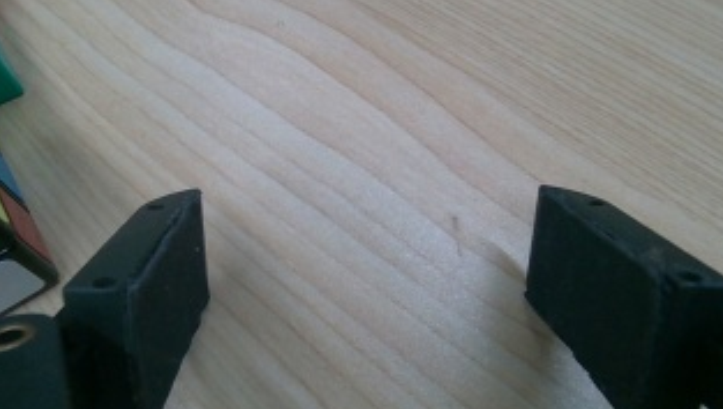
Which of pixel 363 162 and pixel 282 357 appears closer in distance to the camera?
pixel 282 357

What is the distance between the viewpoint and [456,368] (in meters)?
0.100

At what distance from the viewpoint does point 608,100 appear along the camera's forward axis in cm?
13.5

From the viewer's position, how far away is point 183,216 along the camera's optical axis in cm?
7.9

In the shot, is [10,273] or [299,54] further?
[299,54]

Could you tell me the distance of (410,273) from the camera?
109 mm

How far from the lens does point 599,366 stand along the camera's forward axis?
0.078 metres

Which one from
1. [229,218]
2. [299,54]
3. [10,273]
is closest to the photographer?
[10,273]

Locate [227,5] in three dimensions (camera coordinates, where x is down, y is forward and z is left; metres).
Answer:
(-0.059, 0.144, 0.040)

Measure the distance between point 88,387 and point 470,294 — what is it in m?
0.073

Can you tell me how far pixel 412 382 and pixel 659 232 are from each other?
2.61 inches

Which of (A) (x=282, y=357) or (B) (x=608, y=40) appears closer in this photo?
(A) (x=282, y=357)

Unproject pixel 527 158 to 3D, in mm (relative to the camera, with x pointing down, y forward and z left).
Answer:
(-11, 125, -40)

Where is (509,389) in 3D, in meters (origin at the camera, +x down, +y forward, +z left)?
(0.035, 0.099, -0.028)

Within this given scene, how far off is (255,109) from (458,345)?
74mm

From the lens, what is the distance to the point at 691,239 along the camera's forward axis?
4.61 inches

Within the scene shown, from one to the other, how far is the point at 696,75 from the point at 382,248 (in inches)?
3.98

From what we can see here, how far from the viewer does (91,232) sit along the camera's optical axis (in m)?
0.108

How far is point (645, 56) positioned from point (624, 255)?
0.313 feet

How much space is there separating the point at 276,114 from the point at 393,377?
2.70 inches

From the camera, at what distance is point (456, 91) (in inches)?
5.25

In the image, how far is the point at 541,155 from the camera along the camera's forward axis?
125 millimetres

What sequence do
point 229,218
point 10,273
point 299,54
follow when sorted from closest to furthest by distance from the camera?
point 10,273, point 229,218, point 299,54
